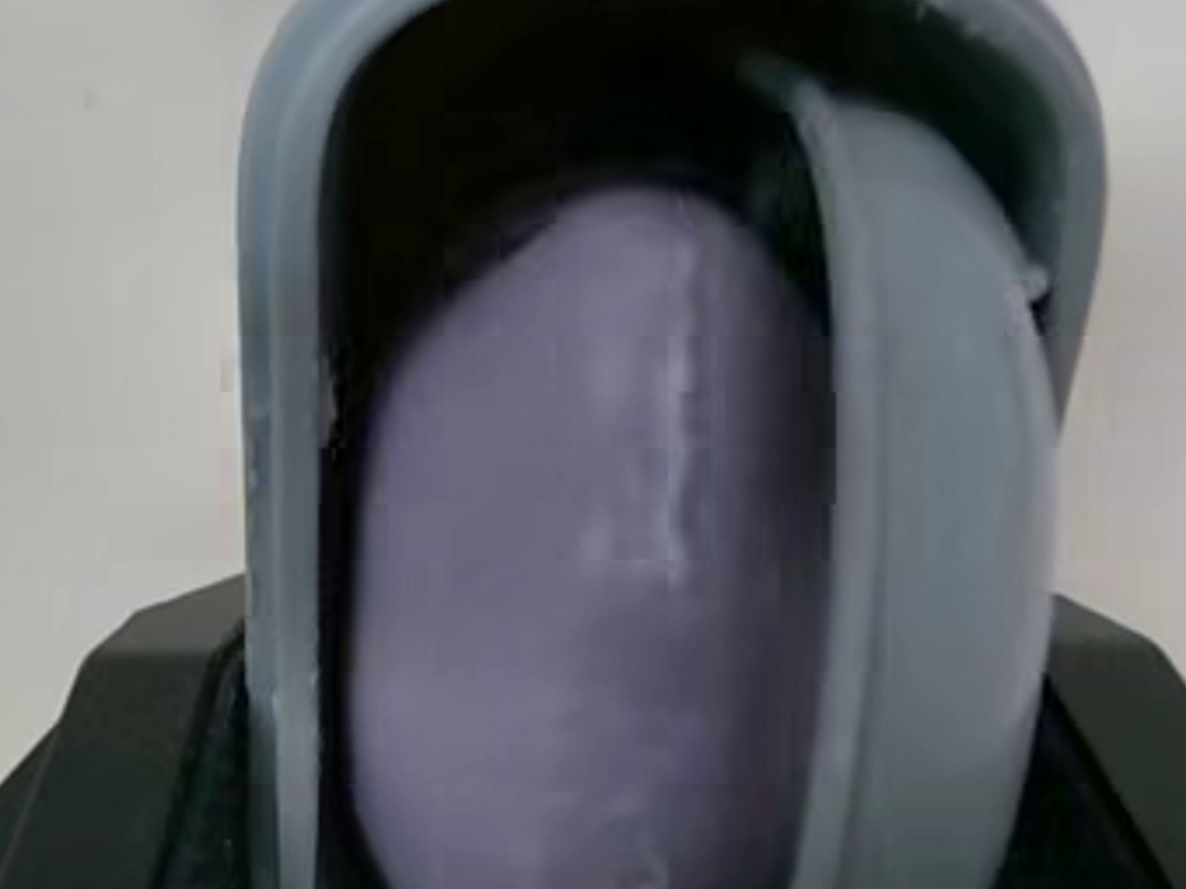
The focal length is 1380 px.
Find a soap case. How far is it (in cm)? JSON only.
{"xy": [655, 509], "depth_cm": 5.6}
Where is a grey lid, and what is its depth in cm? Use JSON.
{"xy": [918, 589], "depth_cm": 5.7}
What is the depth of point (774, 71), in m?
0.061
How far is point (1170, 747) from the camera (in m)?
0.065
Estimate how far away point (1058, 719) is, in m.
0.067
